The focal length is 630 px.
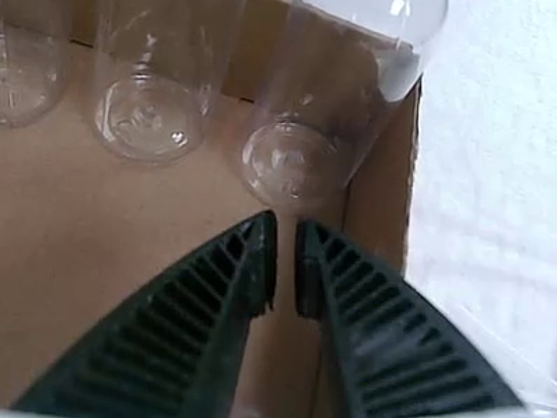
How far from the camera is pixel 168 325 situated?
0.106 meters

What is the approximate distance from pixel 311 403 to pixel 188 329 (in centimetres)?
10.7

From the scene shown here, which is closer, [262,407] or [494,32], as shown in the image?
[262,407]

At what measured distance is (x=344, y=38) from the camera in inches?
6.85

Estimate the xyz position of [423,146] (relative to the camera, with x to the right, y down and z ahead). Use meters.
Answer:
(0.066, -0.029, 0.283)

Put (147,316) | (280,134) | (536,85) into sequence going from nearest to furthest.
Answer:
1. (147,316)
2. (280,134)
3. (536,85)

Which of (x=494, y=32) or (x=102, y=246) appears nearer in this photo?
(x=102, y=246)

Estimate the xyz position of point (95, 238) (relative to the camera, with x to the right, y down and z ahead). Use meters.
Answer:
(-0.061, 0.010, 0.218)

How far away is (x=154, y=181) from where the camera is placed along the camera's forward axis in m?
0.235

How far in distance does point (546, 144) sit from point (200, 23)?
0.652 feet

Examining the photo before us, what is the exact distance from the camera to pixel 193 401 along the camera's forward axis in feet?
0.302

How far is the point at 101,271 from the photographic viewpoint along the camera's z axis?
0.213m

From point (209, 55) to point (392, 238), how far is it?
0.082m

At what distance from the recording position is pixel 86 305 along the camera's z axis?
0.676 feet

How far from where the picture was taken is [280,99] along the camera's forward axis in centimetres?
21.3

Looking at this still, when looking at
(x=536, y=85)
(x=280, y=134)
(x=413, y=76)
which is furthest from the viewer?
(x=536, y=85)

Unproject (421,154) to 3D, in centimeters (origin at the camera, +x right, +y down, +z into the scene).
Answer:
(6.5, -2.5, 28.0)

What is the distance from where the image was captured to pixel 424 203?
0.263 metres

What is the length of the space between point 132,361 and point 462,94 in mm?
253

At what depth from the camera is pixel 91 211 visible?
223 millimetres

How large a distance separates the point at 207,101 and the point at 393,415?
161mm

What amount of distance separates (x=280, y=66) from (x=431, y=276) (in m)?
0.101
